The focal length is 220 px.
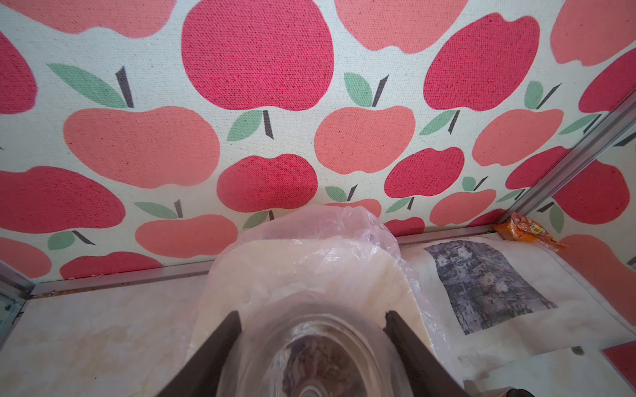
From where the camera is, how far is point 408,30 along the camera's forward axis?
0.973 feet

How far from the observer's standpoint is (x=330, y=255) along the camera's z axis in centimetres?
24.2

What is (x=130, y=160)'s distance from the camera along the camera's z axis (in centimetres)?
32.6

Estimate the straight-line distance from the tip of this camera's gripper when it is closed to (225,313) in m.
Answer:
0.154

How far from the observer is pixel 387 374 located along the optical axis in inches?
2.93

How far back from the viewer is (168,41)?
0.248 metres

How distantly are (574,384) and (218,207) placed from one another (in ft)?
2.429

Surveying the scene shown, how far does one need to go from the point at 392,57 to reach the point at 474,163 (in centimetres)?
33.2

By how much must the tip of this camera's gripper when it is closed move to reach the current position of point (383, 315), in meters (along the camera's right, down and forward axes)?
(0.082, 0.083, 0.166)

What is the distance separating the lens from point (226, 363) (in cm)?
7.7

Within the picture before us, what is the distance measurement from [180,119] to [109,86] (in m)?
0.076

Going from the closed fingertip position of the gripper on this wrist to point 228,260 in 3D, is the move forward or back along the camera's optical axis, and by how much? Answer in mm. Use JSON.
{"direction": "forward", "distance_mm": 126}

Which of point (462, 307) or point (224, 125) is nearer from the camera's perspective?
point (224, 125)

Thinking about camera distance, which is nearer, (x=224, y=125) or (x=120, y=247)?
(x=224, y=125)

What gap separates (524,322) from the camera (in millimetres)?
375

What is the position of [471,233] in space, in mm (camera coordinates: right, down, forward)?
(466, 107, 657)

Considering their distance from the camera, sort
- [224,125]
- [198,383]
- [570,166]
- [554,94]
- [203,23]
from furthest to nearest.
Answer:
1. [570,166]
2. [554,94]
3. [224,125]
4. [203,23]
5. [198,383]

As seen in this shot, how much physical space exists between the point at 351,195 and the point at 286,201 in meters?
0.143

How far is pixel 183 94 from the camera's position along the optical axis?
11.25 inches

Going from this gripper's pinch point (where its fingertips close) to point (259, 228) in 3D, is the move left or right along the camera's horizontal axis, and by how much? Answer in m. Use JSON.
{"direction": "left", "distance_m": 0.060}

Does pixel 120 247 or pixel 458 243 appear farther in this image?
pixel 458 243

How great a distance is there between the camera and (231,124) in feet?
1.072

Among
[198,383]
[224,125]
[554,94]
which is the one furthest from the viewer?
[554,94]

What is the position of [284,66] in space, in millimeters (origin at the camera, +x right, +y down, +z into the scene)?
(-39, -158, 293)

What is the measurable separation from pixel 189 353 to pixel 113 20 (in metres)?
0.309

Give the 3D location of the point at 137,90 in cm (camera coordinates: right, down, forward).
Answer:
(-21.5, -11.9, 27.1)

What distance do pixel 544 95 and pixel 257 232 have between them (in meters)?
0.554
